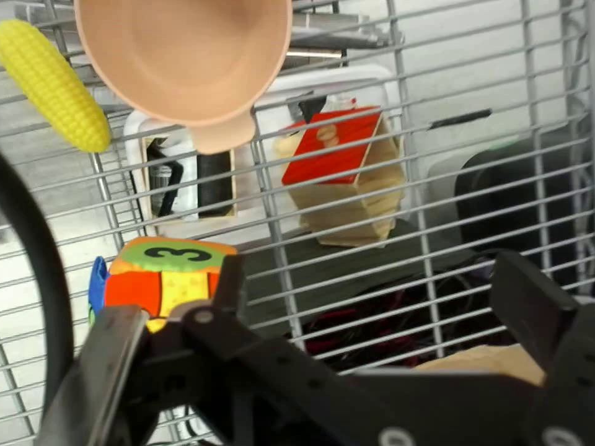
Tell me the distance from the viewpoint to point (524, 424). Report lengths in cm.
7.9 cm

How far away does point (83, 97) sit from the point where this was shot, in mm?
282 mm

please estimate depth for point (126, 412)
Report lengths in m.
0.084 m

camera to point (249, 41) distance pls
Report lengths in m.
0.284 m

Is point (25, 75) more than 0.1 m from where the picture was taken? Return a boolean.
true

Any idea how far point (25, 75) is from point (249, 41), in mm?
136 mm

